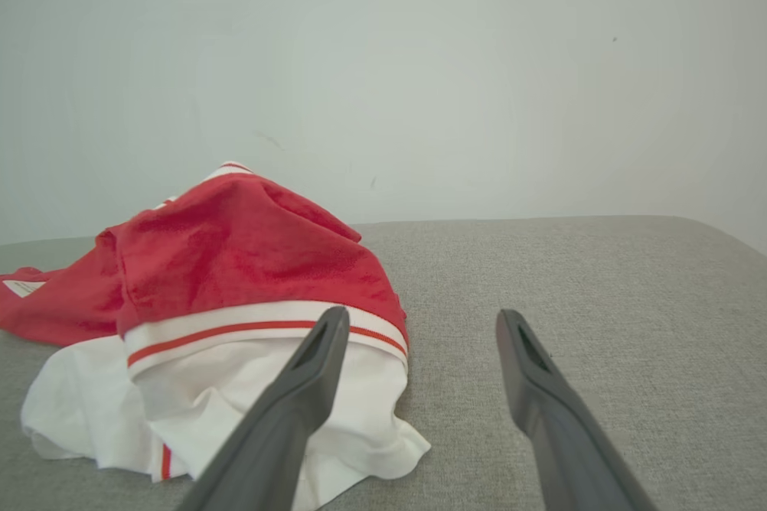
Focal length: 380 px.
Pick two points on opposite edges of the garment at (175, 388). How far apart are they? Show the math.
Physical size: about 20.6 cm
Opposite edges: (40, 454), (389, 284)
Apparent size = sqrt((389 - 40)^2 + (454 - 284)^2) = 388 px
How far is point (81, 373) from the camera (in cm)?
18.5
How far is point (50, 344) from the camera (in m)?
0.261
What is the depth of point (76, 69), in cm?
57.7
